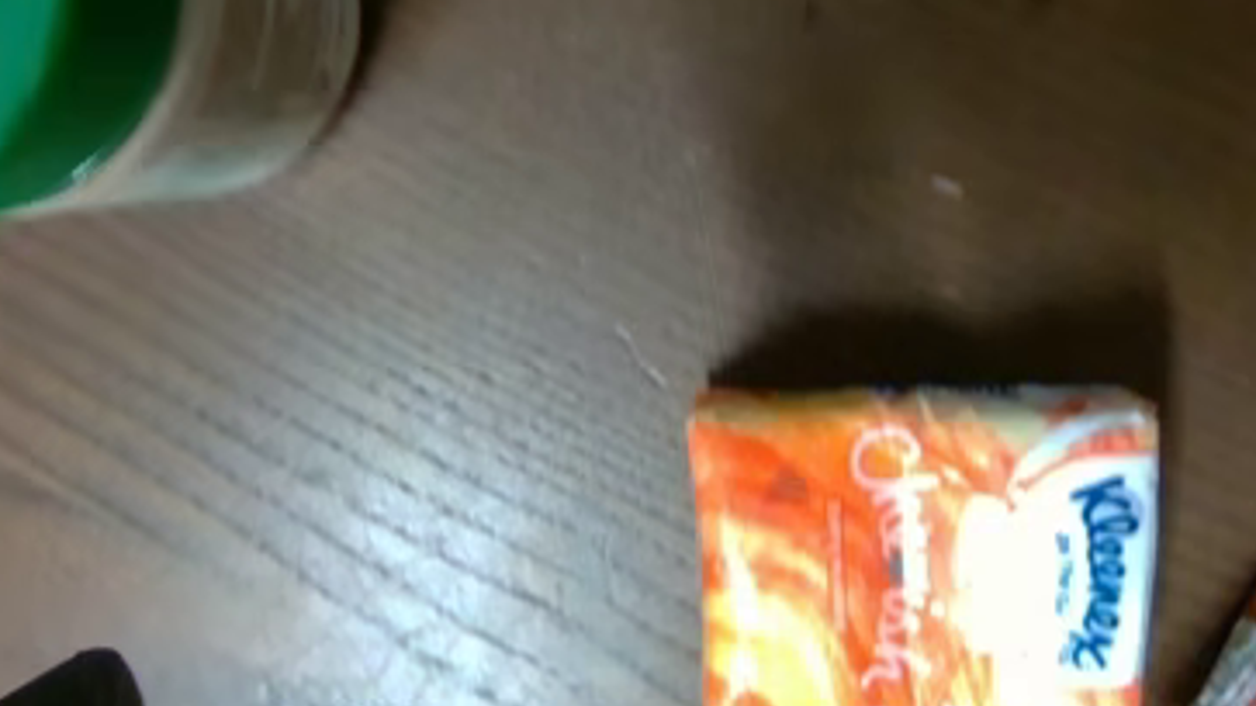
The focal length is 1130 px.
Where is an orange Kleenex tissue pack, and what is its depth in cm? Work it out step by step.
Position in the image: (929, 517)
Opposite edges: (704, 562), (1157, 562)
Span in the image = 1157 - 704 = 453 px
Physical span ≈ 6.8 cm
Depth = focal length × physical span / span in the image = 1130 × 6.8 / 453 = 17.0 cm
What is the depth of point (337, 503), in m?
0.212
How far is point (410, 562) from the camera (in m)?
0.212
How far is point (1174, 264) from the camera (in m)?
0.189
